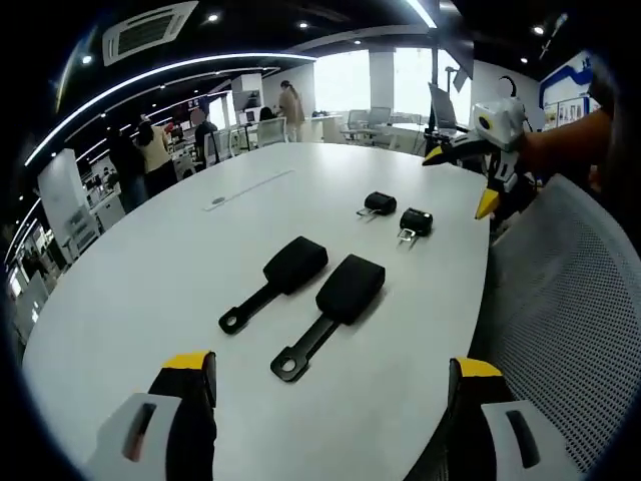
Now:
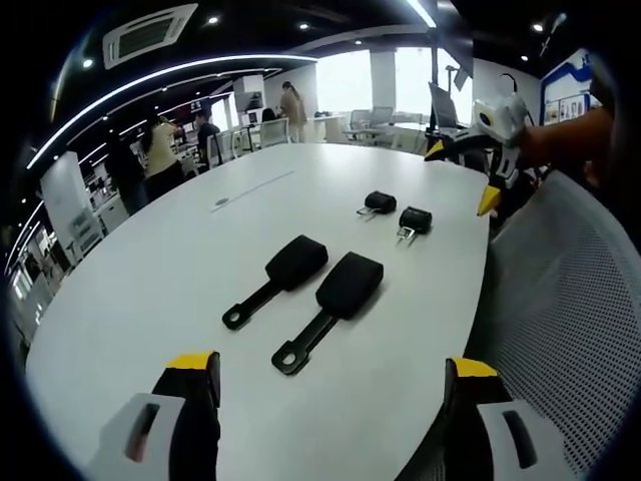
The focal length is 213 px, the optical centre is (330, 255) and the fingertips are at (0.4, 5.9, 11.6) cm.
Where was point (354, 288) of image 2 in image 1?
[355, 292]
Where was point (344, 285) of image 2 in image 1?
[344, 288]
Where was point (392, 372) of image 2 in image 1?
[394, 377]
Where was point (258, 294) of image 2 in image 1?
[256, 297]
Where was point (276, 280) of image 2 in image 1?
[275, 282]
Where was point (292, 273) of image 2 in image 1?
[291, 275]
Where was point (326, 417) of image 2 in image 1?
[326, 423]
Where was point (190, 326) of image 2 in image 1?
[186, 328]
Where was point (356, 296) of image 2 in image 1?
[357, 300]
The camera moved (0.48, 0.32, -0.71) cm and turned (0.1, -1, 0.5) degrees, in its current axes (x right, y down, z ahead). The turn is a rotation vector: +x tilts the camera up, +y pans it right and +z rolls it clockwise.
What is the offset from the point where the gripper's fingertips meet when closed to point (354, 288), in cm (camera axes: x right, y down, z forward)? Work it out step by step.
In image 1: (355, 292)
Lens distortion: small
Without the rotation = (355, 292) rotated by (-0.1, 1, -0.5) degrees = (359, 292)
Disparity in x = 359 - 354 = 5 px, too small to triangulate
Estimated depth: about 21.8 cm
Right of the camera = (x - centre x) * depth / focal length = (354 - 330) * 21.8 / 213 = 2.5 cm
Down from the camera = (y - centre y) * depth / focal length = (288 - 255) * 21.8 / 213 = 3.4 cm
From the fingertips = (right, down, depth) - fingertips = (2.5, 3.4, 21.8) - (0.4, 5.9, 11.6) = (2.1, -2.5, 10.2) cm
Is that point where the fingertips would close? no
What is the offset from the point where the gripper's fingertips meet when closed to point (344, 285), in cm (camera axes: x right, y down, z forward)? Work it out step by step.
In image 1: (344, 288)
Lens distortion: small
Without the rotation = (344, 288) rotated by (-0.1, 1, -0.5) degrees = (348, 288)
Disparity in x = 348 - 344 = 4 px, too small to triangulate
Estimated depth: about 22.2 cm
Right of the camera = (x - centre x) * depth / focal length = (344 - 330) * 22.2 / 213 = 1.5 cm
Down from the camera = (y - centre y) * depth / focal length = (285 - 255) * 22.2 / 213 = 3.1 cm
From the fingertips = (right, down, depth) - fingertips = (1.5, 3.1, 22.2) - (0.4, 5.9, 11.6) = (1.1, -2.8, 10.6) cm
Is that point where the fingertips would close? no
